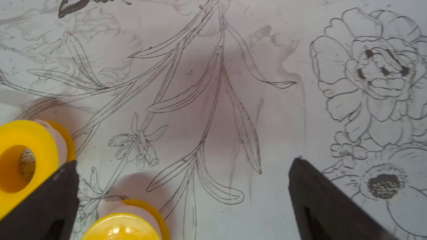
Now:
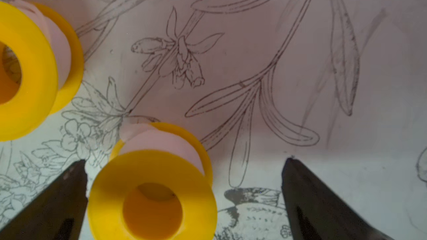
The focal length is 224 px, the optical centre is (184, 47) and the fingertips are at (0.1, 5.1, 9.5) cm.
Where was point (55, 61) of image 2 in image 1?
[58, 155]
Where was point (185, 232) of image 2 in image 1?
out of view
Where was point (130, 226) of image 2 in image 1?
out of view
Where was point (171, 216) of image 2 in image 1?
out of view
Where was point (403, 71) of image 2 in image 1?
[285, 136]
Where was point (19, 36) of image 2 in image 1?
[37, 141]
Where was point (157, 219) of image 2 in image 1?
out of view
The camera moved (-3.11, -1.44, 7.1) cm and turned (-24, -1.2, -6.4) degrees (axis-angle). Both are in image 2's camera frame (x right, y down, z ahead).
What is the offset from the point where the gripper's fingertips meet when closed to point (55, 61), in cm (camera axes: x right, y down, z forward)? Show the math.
Same point in image 1: (58, 155)
Lens distortion: small, but non-square pixels can throw off triangulation
Depth by eye ≈ 9.4 cm
Right of the camera = (x - centre x) * depth / focal length = (55 - 184) * 9.4 / 224 = -5.4 cm
Down from the camera = (y - centre y) * depth / focal length = (61 - 47) * 9.4 / 224 = 0.6 cm
From the fingertips = (right, down, depth) - fingertips = (-5.4, 0.6, 9.4) - (0.1, 5.1, 9.5) = (-5.5, -4.5, -0.1) cm
Would the fingertips close on that exact spot? no
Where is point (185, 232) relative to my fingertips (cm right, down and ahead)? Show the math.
Same point in image 1: out of view, so can't triangulate
Depth by eye ≈ 9.5 cm
Right of the camera ≈ 0.0 cm
Down from the camera ≈ 7.4 cm
From the fingertips = (right, down, depth) - fingertips = (0.0, 7.4, 9.5) - (0.1, 5.1, 9.5) = (-0.1, 2.3, 0.0) cm
Would the fingertips close on that exact spot? no
